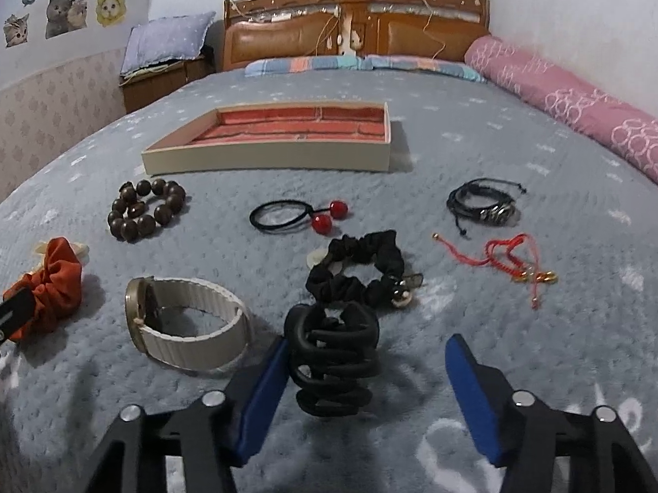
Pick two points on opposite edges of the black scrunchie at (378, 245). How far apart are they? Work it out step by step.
Physical size ≈ 5.9 cm
Edges: (307, 278), (404, 266)
Size in the image = sqrt((404 - 307)^2 + (278 - 266)^2) = 98 px
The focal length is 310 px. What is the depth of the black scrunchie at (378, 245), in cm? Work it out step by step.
Distance from the camera = focal length * physical size / size in the image = 310 * 5.9 / 98 = 18.7 cm
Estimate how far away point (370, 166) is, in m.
0.323
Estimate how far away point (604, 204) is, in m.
0.298
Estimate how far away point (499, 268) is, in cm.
20.1
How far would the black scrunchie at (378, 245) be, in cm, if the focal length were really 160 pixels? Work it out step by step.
Distance from the camera = focal length * physical size / size in the image = 160 * 5.9 / 98 = 9.6 cm
